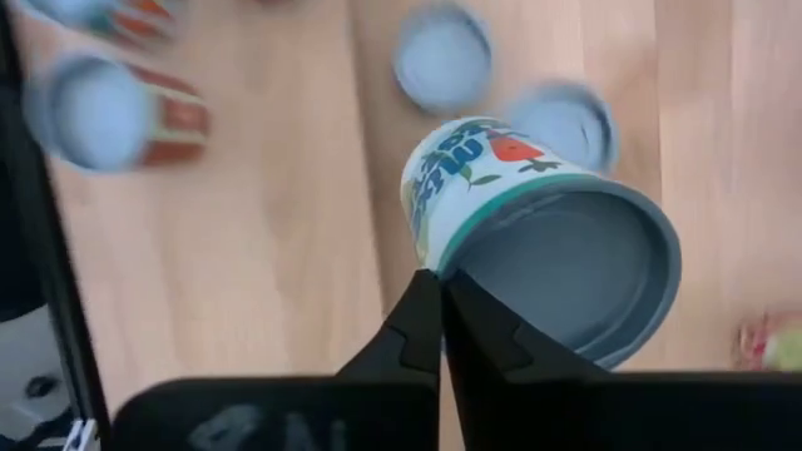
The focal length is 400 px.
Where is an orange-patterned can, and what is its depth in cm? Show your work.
Pixel: (118, 117)
Edges: (101, 171), (130, 64)
Size in the image = sqrt((130 - 101)^2 + (171 - 64)^2) = 111 px
True size: about 5.8 cm
Depth = focal length * true size / size in the image = 400 * 5.8 / 111 = 20.9 cm
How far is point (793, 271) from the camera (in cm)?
28.3
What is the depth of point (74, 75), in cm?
20.7
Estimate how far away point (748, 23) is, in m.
0.265
